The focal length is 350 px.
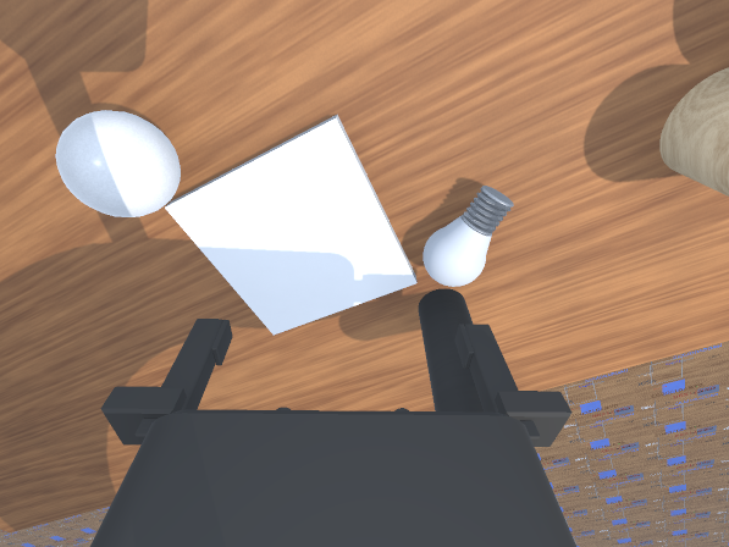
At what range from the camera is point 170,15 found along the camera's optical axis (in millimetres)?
135

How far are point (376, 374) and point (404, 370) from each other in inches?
0.80

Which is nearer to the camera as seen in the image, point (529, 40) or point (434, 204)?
point (529, 40)

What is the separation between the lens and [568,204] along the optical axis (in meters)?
0.177

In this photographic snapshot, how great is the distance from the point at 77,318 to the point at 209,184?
0.145 meters

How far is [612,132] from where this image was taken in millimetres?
157

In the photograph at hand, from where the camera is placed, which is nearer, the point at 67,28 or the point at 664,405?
the point at 67,28

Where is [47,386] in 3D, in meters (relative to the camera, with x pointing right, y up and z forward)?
(-0.240, -0.085, 0.268)

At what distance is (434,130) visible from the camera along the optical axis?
158 mm

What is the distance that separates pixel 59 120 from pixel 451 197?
0.184m

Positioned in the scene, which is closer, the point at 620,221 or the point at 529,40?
the point at 529,40

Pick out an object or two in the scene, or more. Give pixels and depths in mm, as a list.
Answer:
- bulb [465,239]: 162 mm
- ball [117,164]: 129 mm
- tile [298,230]: 179 mm
- cylinder [443,353]: 171 mm

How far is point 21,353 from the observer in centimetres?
24.7

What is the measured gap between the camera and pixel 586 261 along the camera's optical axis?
19.7 centimetres

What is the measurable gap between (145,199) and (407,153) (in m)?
0.113

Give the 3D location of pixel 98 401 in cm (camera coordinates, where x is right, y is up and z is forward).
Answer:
(-20.8, -10.0, 27.7)

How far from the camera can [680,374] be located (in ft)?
4.980

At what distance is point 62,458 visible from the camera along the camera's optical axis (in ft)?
1.077
